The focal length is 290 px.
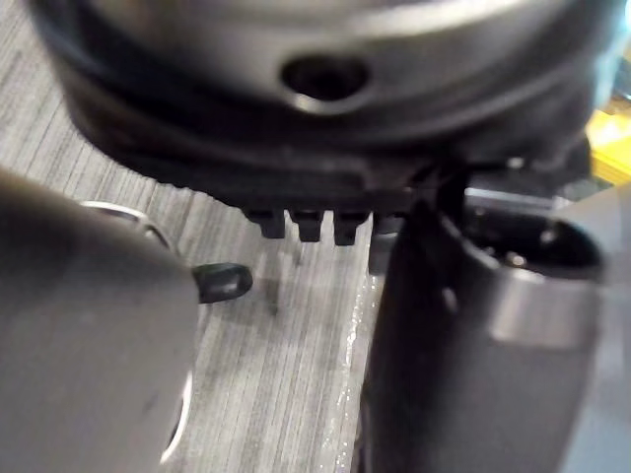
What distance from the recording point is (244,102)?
0.155 ft

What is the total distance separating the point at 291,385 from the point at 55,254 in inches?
22.65

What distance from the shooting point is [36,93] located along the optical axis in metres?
0.544

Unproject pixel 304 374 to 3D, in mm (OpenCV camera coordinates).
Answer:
(-51, 256, 621)

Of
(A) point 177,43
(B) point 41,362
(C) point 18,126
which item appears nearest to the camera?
(A) point 177,43

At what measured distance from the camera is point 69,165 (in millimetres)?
550

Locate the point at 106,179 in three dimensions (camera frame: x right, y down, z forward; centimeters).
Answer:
(-42.3, -14.1, 56.0)

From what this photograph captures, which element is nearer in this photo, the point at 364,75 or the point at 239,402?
the point at 364,75

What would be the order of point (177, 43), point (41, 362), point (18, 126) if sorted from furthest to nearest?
1. point (18, 126)
2. point (41, 362)
3. point (177, 43)

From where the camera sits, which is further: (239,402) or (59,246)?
(239,402)

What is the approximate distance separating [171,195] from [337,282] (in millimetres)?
382

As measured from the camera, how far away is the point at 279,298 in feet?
2.020

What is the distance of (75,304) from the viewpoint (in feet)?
0.382

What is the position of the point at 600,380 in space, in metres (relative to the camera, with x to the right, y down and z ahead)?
(0.195, 0.091, 0.208)

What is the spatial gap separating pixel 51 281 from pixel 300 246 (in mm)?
528

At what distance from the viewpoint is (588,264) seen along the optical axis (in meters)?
0.043

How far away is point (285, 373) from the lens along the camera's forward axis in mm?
611

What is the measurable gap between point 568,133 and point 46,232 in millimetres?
155

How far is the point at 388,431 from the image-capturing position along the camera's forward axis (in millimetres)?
60

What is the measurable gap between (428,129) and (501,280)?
0.027 m

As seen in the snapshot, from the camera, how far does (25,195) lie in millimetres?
104

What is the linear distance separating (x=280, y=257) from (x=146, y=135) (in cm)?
57.2
